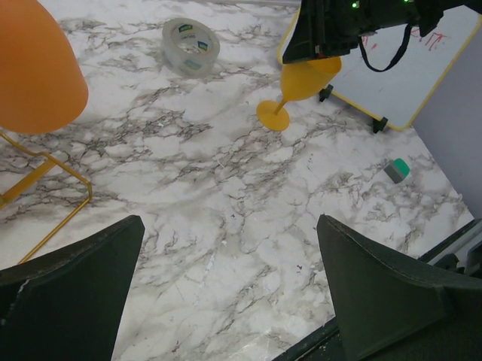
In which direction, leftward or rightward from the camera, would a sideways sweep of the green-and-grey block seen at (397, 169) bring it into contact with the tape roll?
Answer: leftward
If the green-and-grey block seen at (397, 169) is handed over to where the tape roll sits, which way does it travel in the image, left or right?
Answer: left
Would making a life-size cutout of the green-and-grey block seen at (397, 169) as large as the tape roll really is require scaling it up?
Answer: yes
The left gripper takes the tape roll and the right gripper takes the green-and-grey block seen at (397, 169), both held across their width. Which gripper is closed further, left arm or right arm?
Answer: right arm
